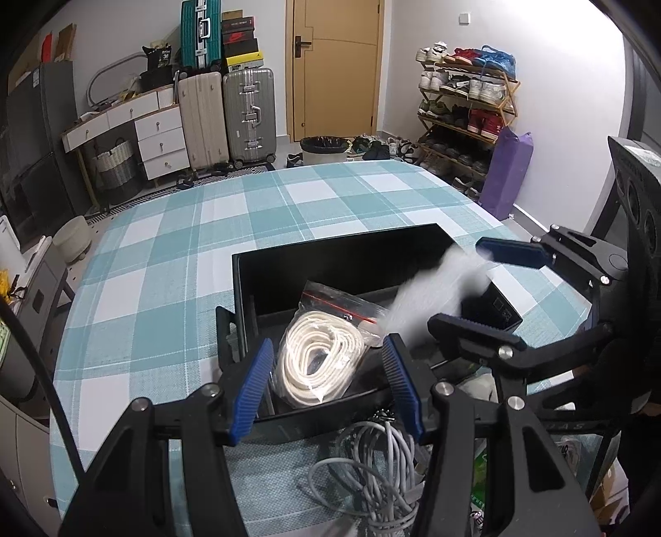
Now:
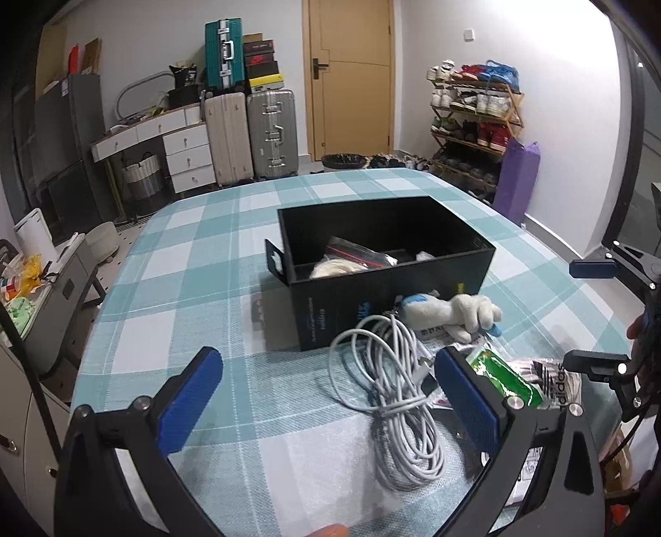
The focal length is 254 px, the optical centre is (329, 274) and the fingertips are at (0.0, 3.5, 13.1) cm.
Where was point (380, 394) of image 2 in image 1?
[369, 503]
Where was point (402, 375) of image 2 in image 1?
[395, 497]
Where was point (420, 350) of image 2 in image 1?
[418, 456]
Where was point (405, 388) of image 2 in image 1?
[398, 507]
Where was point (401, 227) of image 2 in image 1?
[396, 261]
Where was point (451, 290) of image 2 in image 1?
[461, 377]
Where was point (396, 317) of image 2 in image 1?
[392, 423]
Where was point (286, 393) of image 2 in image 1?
[261, 493]
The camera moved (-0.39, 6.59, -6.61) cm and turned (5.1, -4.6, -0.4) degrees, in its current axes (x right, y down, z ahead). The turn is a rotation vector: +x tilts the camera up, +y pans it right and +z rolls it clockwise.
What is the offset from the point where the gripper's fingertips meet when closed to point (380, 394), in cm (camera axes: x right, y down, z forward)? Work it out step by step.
Same point in image 1: (369, 503)
Lens distortion: too large to triangulate
Depth by eye ≈ 15.8 cm
Right of the camera ≈ 3.5 cm
Down from the camera ≈ 8.2 cm
From the fingertips = (right, down, depth) - fingertips = (3.5, 8.2, 15.8) - (0.0, 3.5, 13.1) = (3.5, 4.7, 2.7) cm
Between the fingers? no
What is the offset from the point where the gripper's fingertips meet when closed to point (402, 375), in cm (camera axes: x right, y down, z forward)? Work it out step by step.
Same point in image 1: (395, 497)
Lens distortion: too large to triangulate
Depth by eye ≈ 14.8 cm
Right of the camera ≈ 4.6 cm
Down from the camera ≈ 6.4 cm
From the fingertips = (right, down, depth) - fingertips = (4.6, 6.4, 14.8) - (0.0, 3.5, 13.1) = (4.6, 2.9, 1.7) cm
Between the fingers? no
